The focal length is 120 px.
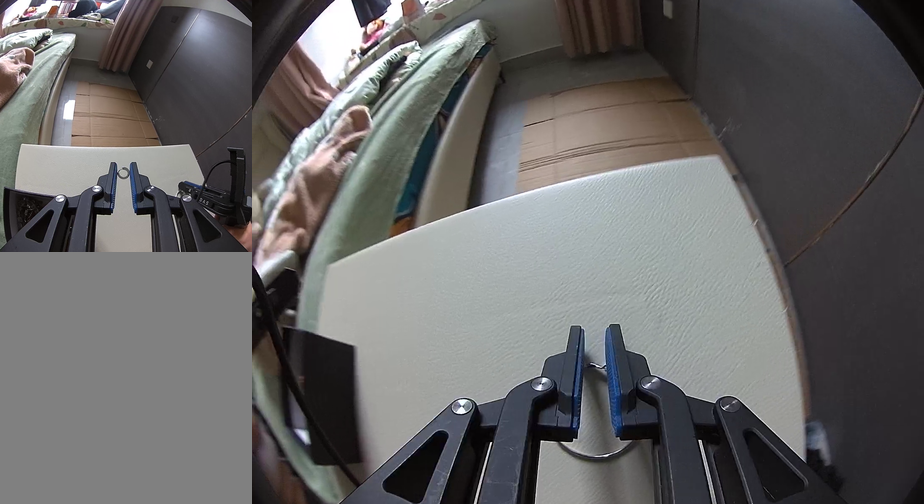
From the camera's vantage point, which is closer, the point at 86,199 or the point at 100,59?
the point at 86,199

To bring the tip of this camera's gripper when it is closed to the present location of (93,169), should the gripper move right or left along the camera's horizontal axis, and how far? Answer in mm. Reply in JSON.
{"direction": "left", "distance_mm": 52}

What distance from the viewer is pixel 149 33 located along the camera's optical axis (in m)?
1.137

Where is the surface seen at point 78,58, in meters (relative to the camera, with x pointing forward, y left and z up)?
(1.306, 0.614, 0.899)

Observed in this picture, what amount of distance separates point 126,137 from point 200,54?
82.4 cm

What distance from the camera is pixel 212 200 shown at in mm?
116

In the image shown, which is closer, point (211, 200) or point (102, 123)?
point (211, 200)

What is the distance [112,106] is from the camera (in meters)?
1.041

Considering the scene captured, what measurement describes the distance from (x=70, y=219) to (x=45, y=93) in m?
0.430

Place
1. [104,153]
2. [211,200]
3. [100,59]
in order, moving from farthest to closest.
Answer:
[100,59], [104,153], [211,200]

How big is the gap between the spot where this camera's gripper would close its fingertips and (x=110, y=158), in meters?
0.097

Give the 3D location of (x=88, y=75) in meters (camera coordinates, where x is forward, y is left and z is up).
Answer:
(1.249, 0.427, 0.589)

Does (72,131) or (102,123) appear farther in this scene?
(102,123)

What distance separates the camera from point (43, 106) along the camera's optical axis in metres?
0.339

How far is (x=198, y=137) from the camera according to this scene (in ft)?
2.103

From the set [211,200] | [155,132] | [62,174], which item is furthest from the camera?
[155,132]

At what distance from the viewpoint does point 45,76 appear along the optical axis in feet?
1.093

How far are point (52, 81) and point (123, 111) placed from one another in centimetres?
68.1

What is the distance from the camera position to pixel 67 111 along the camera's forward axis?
82.1 centimetres

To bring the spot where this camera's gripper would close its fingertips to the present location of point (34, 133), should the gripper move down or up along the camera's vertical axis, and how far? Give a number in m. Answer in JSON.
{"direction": "up", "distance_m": 0.028}

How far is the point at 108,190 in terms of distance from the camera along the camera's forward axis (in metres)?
0.072

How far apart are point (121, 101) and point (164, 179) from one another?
3.208ft

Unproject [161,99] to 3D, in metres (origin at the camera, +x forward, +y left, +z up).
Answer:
(0.985, -0.310, 0.230)

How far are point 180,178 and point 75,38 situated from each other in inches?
57.45

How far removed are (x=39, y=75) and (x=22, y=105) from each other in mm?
166

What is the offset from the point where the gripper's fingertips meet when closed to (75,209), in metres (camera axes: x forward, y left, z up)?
(-0.071, 0.027, -0.008)

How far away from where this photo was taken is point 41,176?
144 mm
